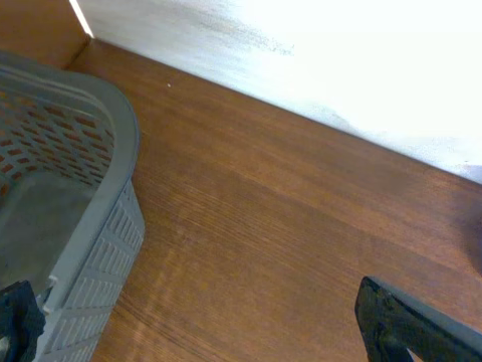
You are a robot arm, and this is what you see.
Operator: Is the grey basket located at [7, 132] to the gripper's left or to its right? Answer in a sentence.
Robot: To grasp the grey basket located at [7, 132], the jaws have to slide left.
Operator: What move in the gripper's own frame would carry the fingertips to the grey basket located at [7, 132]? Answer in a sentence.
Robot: In the gripper frame, the offset from the fingertips to the grey basket located at [7, 132] is 25.6 centimetres left, 5.8 centimetres down and 34.5 centimetres forward.
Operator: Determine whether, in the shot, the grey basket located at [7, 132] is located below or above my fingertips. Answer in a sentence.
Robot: In the shot, the grey basket located at [7, 132] is above the fingertips.
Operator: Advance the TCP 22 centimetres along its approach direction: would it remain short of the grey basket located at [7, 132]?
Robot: Yes.
